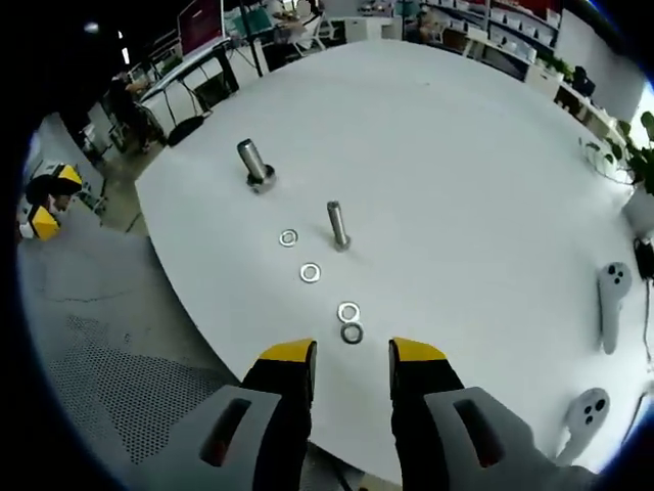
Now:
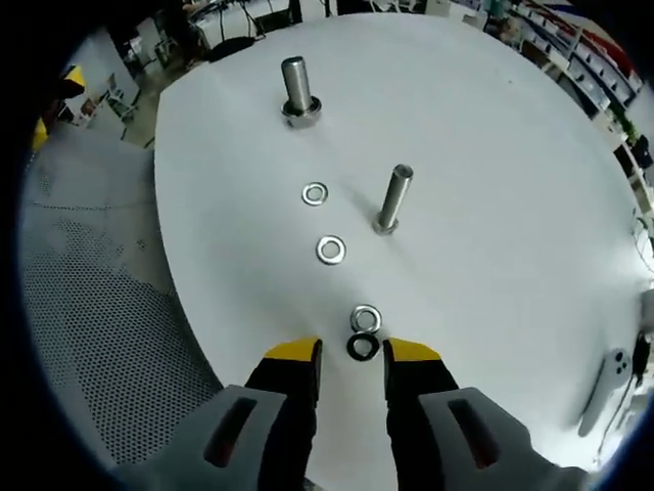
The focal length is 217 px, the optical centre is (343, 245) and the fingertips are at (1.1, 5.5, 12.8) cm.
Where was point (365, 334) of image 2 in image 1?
[351, 323]
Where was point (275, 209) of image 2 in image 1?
[263, 256]
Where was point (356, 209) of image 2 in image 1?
[320, 239]
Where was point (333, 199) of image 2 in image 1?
[302, 238]
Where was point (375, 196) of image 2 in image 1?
[331, 226]
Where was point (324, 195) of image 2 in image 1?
[295, 237]
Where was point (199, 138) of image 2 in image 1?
[186, 218]
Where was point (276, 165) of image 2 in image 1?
[254, 225]
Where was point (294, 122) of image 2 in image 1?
[259, 188]
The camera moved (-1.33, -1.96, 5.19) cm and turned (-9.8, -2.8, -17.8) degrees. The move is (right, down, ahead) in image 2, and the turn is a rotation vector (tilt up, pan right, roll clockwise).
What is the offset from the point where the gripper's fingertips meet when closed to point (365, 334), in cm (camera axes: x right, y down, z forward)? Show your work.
Same point in image 1: (351, 323)
Lens distortion: small
Without the rotation = (351, 323) rotated by (9.8, 2.8, 17.8) degrees = (343, 284)
Shift in y = 284 - 334 = -50 px
Pixels from centre = 284 - 245 = 39 px
Depth = (focal length · move down - pixels from centre · move ahead) / shift = (217 · (-1.96) - 39 · 5.19) / (-50) = (-425.32 - 202.41) / (-50) = -627.73 / (-50) = 12.6 cm
Right of the camera ≈ 1.3 cm
Down from the camera ≈ 5.5 cm
From the fingertips = (right, down, depth) - fingertips = (1.3, 5.5, 12.6) - (1.1, 5.5, 12.8) = (0.2, 0.0, -0.2) cm
Between the fingers? yes
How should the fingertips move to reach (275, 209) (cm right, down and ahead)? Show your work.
Same point in image 1: (263, 256)
Lens distortion: too large to triangulate
Estimated depth ≈ 15.1 cm
Right of the camera ≈ -5.0 cm
Down from the camera ≈ -2.7 cm
From the fingertips = (right, down, depth) - fingertips = (-5.0, -2.7, 15.1) - (1.1, 5.5, 12.8) = (-6.1, -8.2, 2.3) cm
Between the fingers? no
